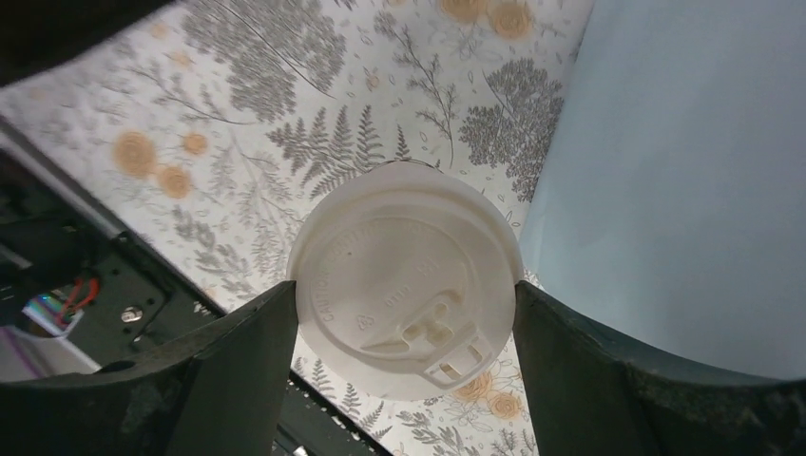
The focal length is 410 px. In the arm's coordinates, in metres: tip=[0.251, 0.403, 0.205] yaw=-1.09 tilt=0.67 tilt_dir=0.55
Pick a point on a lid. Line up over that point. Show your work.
Lid: at (407, 268)
Going straight down, the gripper lands at: (404, 283)
Offset right in the picture: about 0.001 m
Offset up in the picture: about 0.007 m
Picture right, in the arm's axes = (cos(yaw), sin(yaw)) = (cos(-1.09), sin(-1.09)) = (0.462, -0.887)
Picture up, in the arm's axes = (-sin(yaw), cos(yaw)) = (0.887, 0.462)
Move = offset right * picture right + offset up * picture up = 0.001 * (0.462, -0.887) + 0.007 * (0.887, 0.462) = (0.007, 0.002) m
Target = tip + move = (0.251, 0.403) + (0.007, 0.002) = (0.258, 0.405) m
Length of the move = sqrt(0.007^2 + 0.002^2) = 0.007 m
Lined up to begin with (within 0.02 m)? 0.007 < 0.02, so yes
